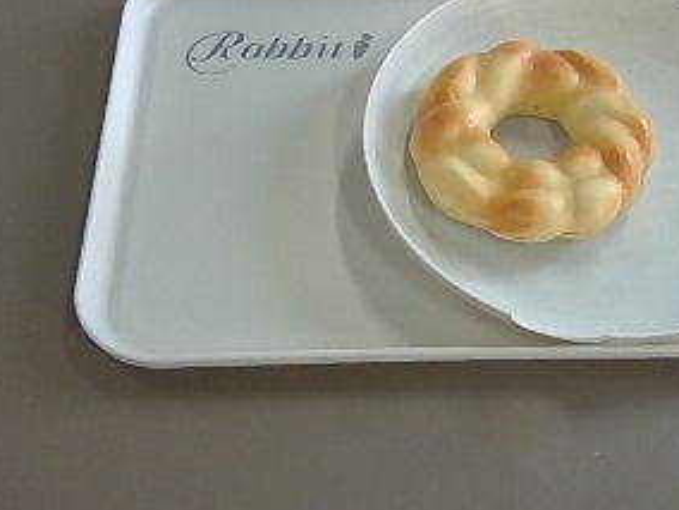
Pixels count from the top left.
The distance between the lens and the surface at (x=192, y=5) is 54 cm.
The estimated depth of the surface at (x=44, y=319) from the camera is 45 cm.
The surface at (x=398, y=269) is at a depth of 46 cm.
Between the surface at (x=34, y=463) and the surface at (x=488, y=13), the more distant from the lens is the surface at (x=488, y=13).
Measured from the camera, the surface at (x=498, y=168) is 45 cm away.
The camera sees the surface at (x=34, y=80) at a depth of 52 cm.
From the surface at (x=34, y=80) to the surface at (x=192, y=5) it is 8 cm.
